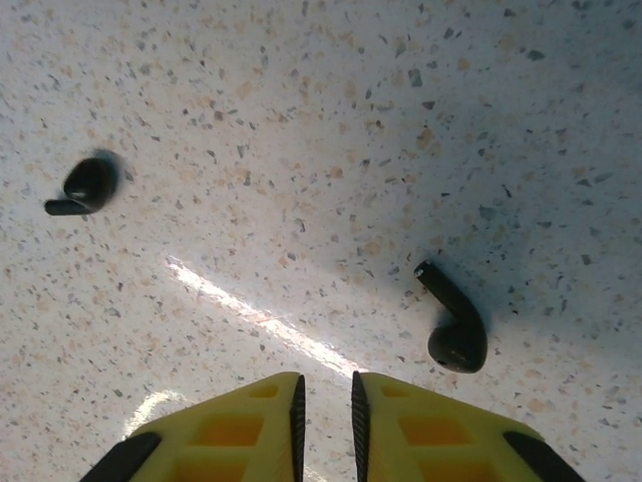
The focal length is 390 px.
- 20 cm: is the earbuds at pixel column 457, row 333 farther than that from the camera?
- no
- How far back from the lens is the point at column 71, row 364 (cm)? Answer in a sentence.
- The point at column 71, row 364 appears at a camera distance of 16.4 cm.
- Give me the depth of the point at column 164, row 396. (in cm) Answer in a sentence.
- The distance from the camera to the point at column 164, row 396 is 15.4 cm.
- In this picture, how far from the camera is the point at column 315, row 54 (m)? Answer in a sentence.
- The point at column 315, row 54 is at a depth of 0.108 m.
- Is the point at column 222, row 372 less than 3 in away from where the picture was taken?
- no
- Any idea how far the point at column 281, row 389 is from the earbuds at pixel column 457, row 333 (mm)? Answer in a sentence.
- The distance separating the point at column 281, row 389 and the earbuds at pixel column 457, row 333 is roughly 55 mm.
